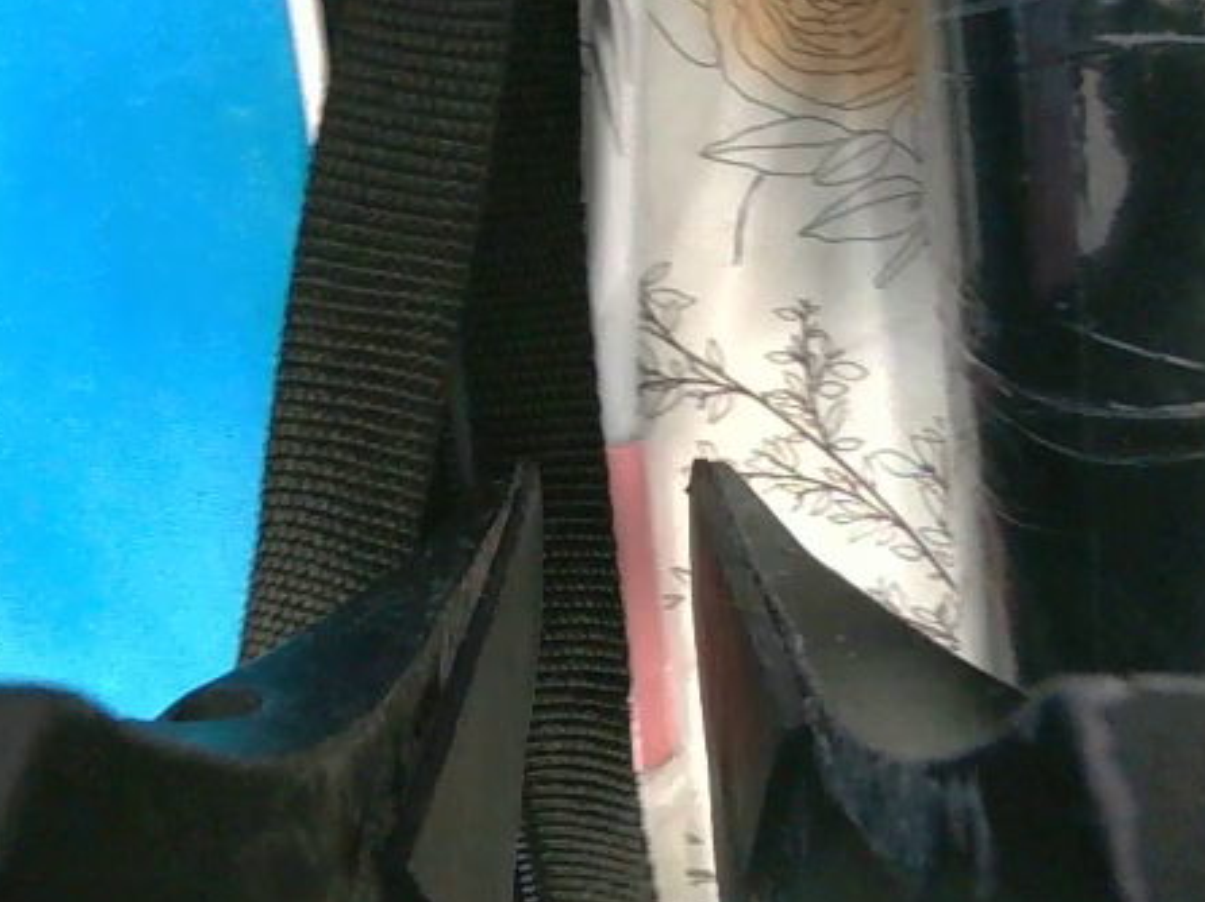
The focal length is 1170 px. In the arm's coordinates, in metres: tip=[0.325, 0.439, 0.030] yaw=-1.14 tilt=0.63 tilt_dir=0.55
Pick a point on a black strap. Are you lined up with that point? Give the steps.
Black strap: pixel (436, 239)
Where the gripper would land if lowered vertically: (612, 489)
Gap right in the picture ~ -0.018 m
Gap up in the picture ~ 0.033 m
Picture right, in the arm's axes = (cos(yaw), sin(yaw)) = (cos(-1.14), sin(-1.14)) = (0.418, -0.909)
Picture up, in the arm's axes = (-sin(yaw), cos(yaw)) = (0.909, 0.418)
Move = gap right * picture right + gap up * picture up = -0.018 * (0.418, -0.909) + 0.033 * (0.909, 0.418) = (0.022, 0.030) m
Target = tip + move = (0.325, 0.439) + (0.022, 0.030) = (0.347, 0.469) m
Length of the move = sqrt(0.022**2 + 0.030**2) = 0.037 m
Lined up (within 0.02 m)? 0.037 >= 0.02, so no
